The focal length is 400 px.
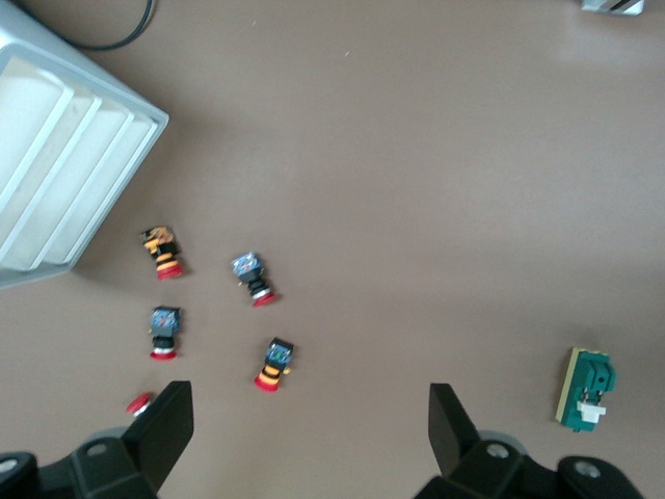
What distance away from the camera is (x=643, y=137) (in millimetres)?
583

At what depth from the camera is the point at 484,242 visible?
1.981 ft

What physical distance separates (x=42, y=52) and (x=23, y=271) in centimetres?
31.5

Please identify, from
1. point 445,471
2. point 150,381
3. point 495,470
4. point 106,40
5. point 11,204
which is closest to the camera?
point 495,470

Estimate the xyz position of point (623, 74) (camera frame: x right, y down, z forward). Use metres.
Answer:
(0.413, -0.257, 0.572)

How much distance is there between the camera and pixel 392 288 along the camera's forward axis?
613mm

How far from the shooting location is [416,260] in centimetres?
60.8

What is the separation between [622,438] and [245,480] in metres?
0.61

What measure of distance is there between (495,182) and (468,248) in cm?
10.5

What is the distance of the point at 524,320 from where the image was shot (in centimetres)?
61.8

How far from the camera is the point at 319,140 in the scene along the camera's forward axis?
0.59 metres

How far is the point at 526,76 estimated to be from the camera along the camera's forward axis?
574 mm

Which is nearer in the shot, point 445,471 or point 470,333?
point 445,471

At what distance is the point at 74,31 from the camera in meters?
0.57

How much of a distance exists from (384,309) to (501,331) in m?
0.18

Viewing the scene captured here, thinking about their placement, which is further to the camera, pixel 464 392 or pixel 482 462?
pixel 464 392

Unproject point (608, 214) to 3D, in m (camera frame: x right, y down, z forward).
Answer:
(0.408, -0.059, 0.597)
